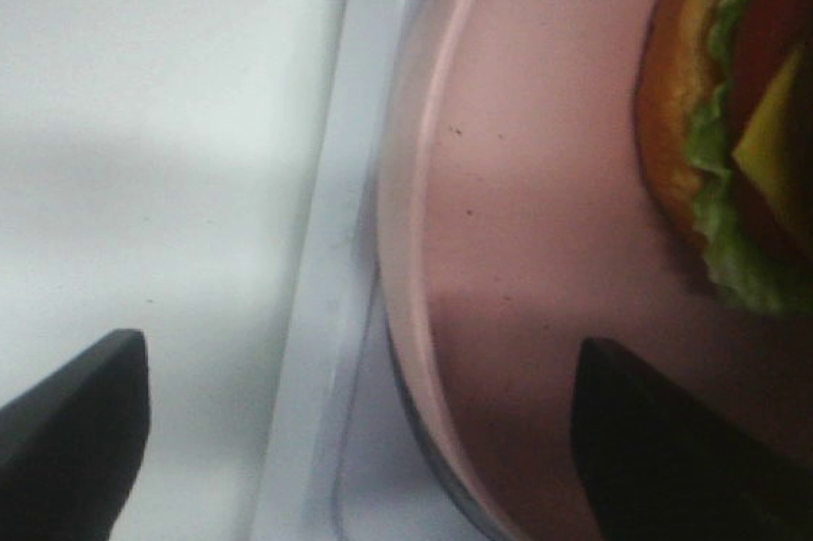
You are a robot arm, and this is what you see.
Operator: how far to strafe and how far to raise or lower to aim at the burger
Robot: 9 cm right and 4 cm up should do it.
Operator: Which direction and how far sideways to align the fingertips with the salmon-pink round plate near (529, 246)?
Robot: 4 cm right to line up with the salmon-pink round plate.
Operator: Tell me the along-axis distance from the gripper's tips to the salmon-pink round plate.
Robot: It's 7 cm.
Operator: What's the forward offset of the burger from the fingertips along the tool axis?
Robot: It's 6 cm.
